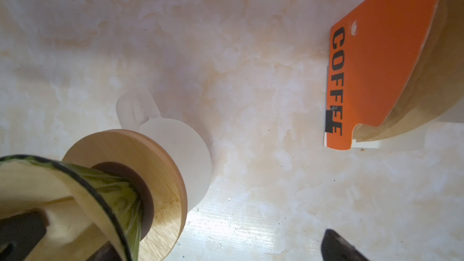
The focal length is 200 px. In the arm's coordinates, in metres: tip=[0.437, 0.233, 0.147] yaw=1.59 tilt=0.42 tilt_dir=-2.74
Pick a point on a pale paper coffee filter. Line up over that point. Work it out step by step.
Pale paper coffee filter: pixel (19, 181)
Spot straight below the gripper: (241, 166)
Error right in the picture ≈ -0.094 m
Error up in the picture ≈ 0.028 m, ignoring height (the point only appears below the landing spot because of the viewpoint)
Picture right, in the arm's axes = (cos(yaw), sin(yaw)) = (cos(1.59), sin(1.59)) = (-0.019, 1.000)
Picture up, in the arm's axes = (-sin(yaw), cos(yaw)) = (-1.000, -0.019)
Move = error right × picture right + error up × picture up = -0.094 × (-0.019, 1.000) + 0.028 × (-1.000, -0.019) = (-0.026, -0.095) m
New position = tip + move = (0.437, 0.233) + (-0.026, -0.095) = (0.411, 0.138) m
Length of the move = √((-0.026)² + (-0.095)²) = 0.098 m
Lined up before moving (within 0.02 m)? 0.098 ≥ 0.02, so no
